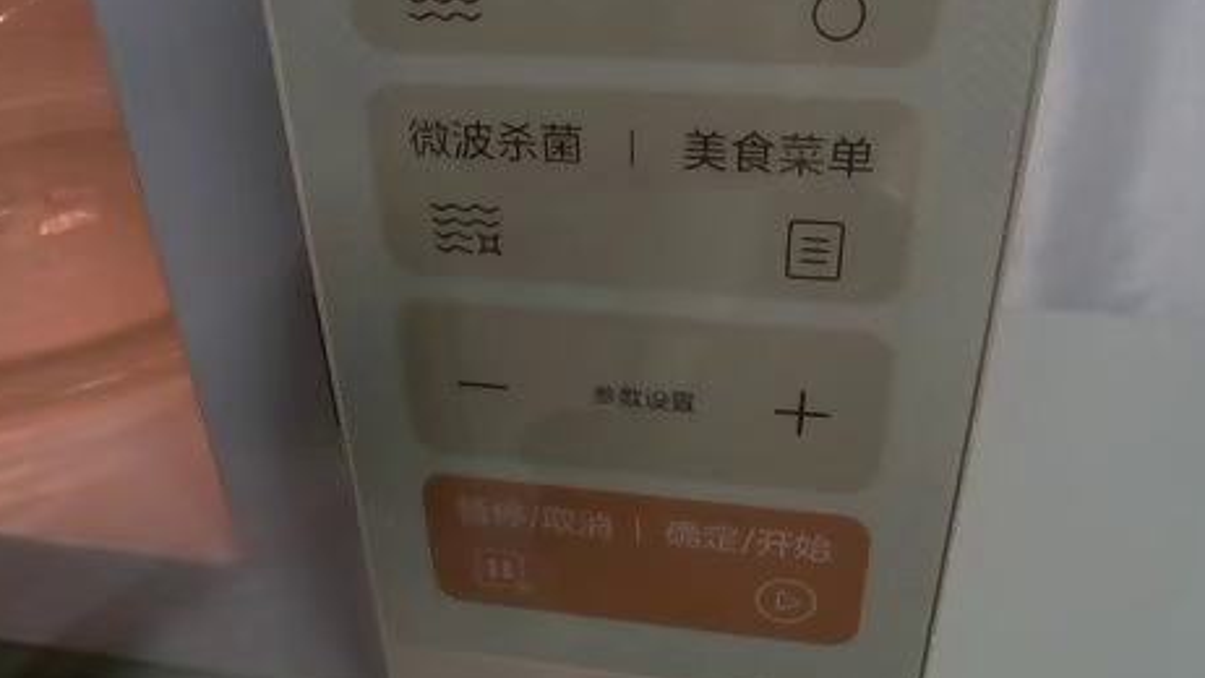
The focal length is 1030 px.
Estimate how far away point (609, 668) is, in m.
0.149
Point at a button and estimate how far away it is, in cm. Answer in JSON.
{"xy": [749, 577], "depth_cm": 13.4}
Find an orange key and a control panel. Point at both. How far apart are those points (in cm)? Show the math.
Orange key: at (648, 567), depth ~ 13.7 cm
Control panel: at (648, 215), depth ~ 11.0 cm
Offset in the image plane ~ 4.4 cm
Depth offset = 13.7 - 11.0 = 2.7 cm
Total distance = sqrt(offset in the image plane**2 + depth offset**2) = sqrt(4.4**2 + 2.7**2) = 5.2 cm
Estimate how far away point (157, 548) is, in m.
0.199
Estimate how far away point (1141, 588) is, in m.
0.248
